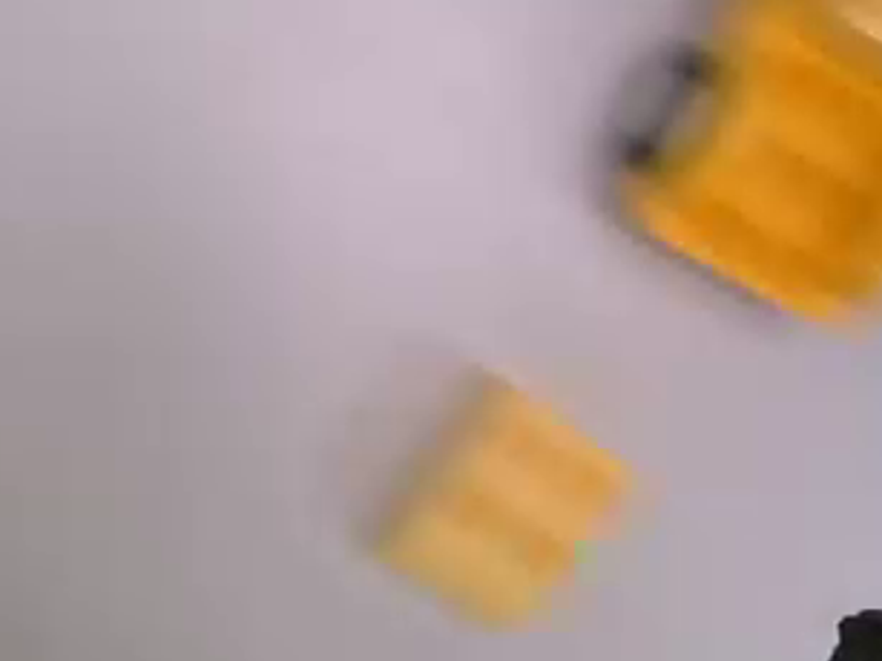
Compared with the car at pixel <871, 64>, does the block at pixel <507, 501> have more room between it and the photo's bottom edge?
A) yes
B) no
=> B
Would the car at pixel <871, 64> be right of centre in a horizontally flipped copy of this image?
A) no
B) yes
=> A
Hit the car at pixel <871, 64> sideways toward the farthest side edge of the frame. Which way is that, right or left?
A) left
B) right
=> A
